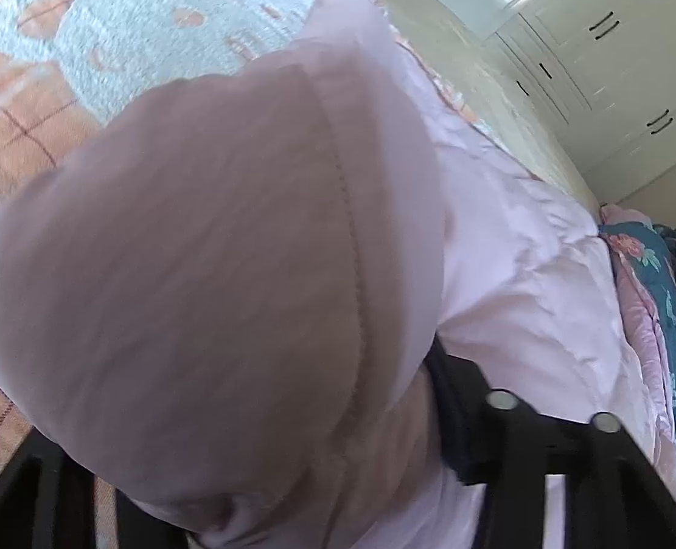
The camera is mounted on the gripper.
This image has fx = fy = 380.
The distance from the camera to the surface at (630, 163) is 203 centimetres.
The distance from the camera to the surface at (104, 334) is 5 centimetres.
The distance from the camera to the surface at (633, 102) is 173 centimetres.
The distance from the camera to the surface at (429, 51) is 56 centimetres.
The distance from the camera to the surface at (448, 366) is 9 centimetres.
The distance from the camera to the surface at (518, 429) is 7 centimetres.
